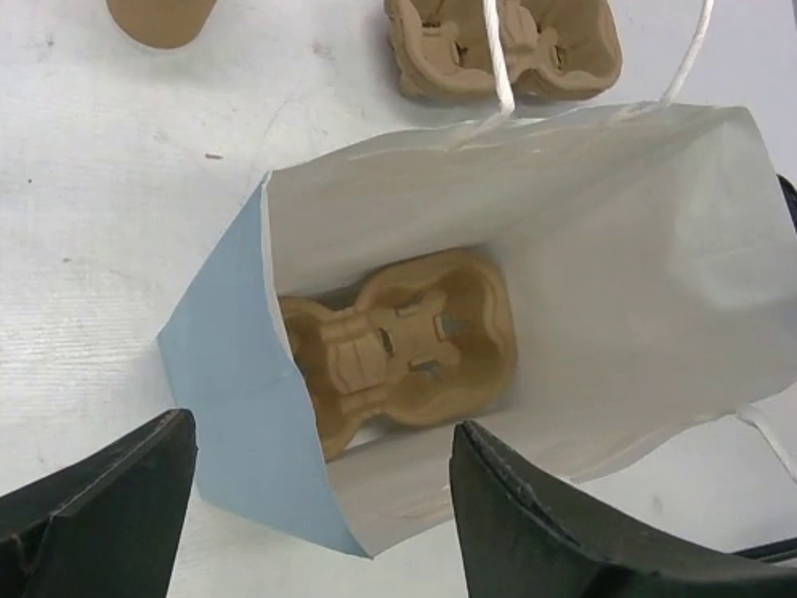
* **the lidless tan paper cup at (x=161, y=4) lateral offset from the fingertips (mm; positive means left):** +106
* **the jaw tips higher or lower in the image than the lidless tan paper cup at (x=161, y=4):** lower
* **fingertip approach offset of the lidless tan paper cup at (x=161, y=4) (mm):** 310
